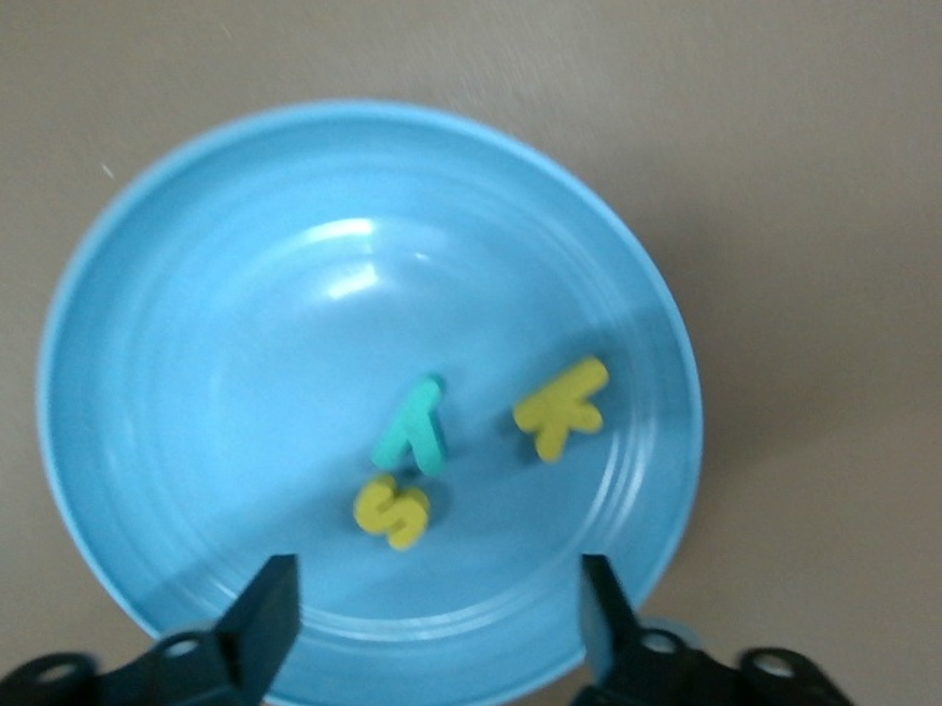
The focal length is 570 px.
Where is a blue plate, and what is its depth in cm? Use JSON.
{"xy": [177, 294], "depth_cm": 17.4}
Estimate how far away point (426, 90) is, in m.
0.170
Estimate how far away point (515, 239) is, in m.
0.170
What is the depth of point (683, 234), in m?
0.180
